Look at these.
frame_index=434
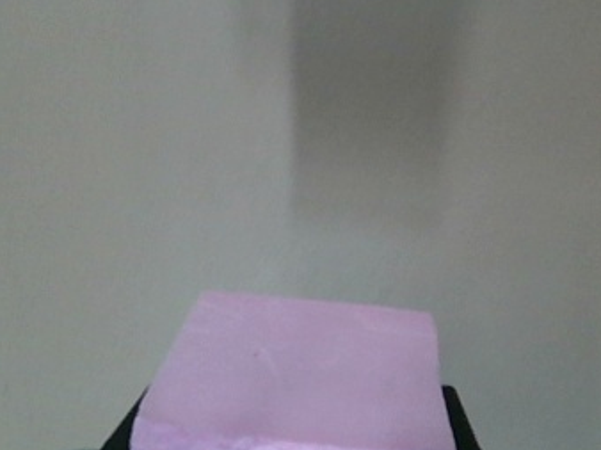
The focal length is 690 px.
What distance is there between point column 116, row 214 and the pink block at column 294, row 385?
18 centimeters
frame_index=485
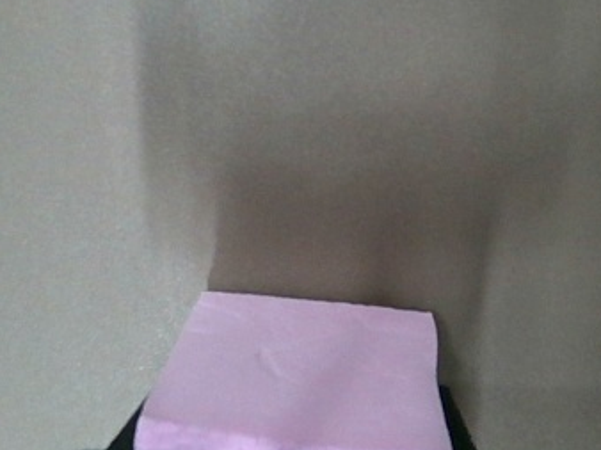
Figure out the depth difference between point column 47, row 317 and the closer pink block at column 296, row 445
6 centimeters
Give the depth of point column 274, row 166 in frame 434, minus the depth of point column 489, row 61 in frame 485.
13 centimeters
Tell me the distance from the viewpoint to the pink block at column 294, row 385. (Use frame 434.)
14 centimeters
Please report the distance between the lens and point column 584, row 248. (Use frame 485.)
17 centimeters
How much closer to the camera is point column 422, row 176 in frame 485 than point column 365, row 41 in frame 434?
10 centimeters
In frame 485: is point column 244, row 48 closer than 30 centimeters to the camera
yes
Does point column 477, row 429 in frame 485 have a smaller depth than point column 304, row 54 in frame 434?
yes
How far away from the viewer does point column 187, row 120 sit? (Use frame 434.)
29 centimeters
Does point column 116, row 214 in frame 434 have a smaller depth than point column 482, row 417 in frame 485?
no
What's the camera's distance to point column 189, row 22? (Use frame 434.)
28 centimeters
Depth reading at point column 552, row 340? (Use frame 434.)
30 centimeters
